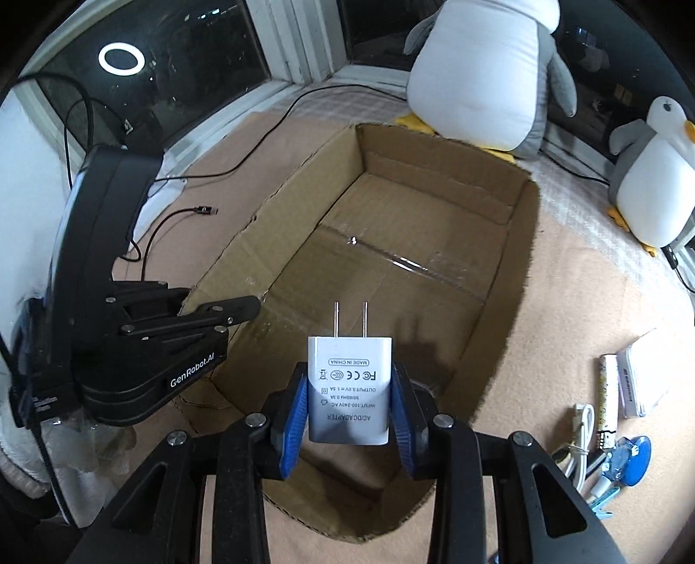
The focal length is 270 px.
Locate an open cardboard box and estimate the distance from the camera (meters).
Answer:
[512, 277], 0.148 meters

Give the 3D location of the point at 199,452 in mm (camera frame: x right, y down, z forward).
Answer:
(-46, 47, 64)

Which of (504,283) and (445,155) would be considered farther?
(445,155)

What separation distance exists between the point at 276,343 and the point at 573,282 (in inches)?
10.53

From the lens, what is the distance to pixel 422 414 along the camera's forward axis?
0.081 metres

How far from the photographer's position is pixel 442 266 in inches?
7.82

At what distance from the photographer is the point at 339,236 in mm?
224

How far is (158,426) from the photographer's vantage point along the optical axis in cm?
18.2

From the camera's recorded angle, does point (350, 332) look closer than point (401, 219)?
Yes

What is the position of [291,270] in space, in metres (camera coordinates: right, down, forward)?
(-0.048, -0.026, 0.220)

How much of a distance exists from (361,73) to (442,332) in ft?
1.617

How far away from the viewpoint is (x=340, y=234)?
0.739 feet

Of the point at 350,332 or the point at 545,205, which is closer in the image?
the point at 350,332

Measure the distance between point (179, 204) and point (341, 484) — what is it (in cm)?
37.2

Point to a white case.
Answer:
(642, 377)

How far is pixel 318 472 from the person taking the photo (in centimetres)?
15.1

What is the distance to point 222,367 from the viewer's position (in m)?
0.194

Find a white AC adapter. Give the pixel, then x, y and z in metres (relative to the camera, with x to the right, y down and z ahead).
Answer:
(349, 385), at (0.000, 0.035, 0.108)

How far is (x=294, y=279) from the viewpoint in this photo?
8.50 inches

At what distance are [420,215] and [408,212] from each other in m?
0.011
